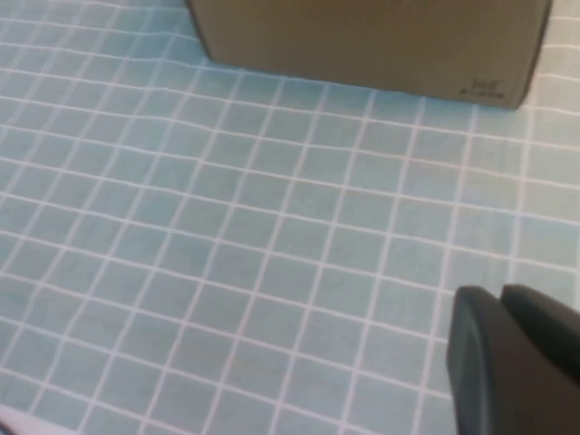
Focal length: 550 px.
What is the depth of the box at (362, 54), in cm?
53.7
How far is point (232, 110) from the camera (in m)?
0.566
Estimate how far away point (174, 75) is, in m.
0.604
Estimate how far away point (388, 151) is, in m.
0.508
